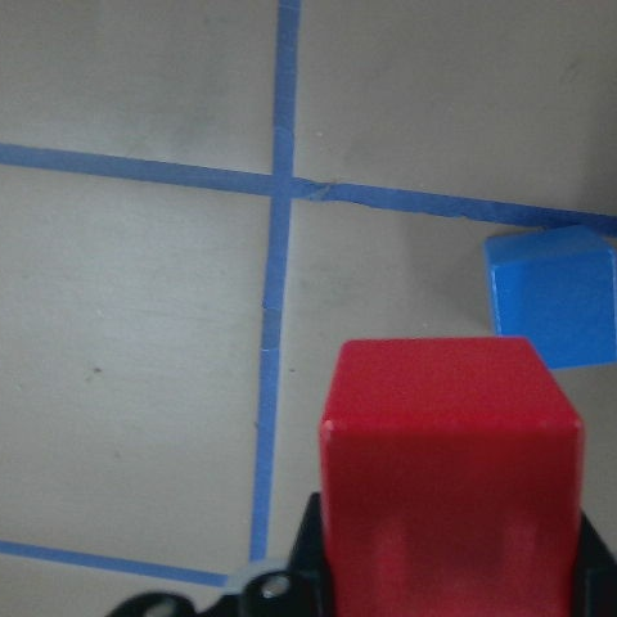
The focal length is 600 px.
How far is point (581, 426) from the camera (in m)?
0.116
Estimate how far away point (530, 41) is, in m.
0.255
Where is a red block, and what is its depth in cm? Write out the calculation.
Location: (453, 436)
Opposite edges: (323, 477), (580, 477)
Size in pixels = 580 - 323 = 257 px
True size ~ 5.0 cm
Depth = focal length * true size / size in pixels = 600 * 5.0 / 257 = 11.7 cm
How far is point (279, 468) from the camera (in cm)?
33.1
